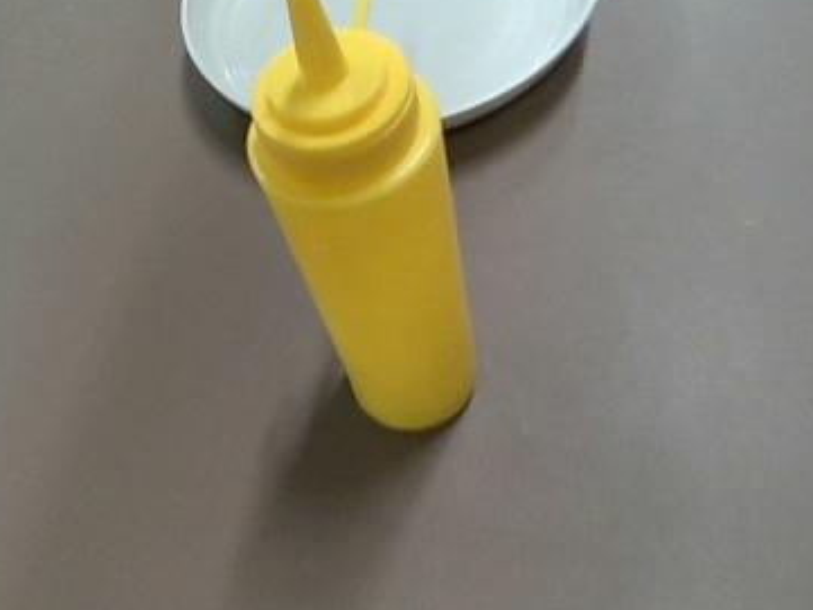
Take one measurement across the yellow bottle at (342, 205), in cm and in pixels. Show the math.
Actual span ≈ 4.5 cm
Opposite edges: (284, 232), (444, 160)
Apparent span = √((444 - 284)² + (232 - 160)²) = 175 px
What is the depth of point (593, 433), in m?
0.301
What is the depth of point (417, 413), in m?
0.299
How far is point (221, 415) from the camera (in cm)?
32.6
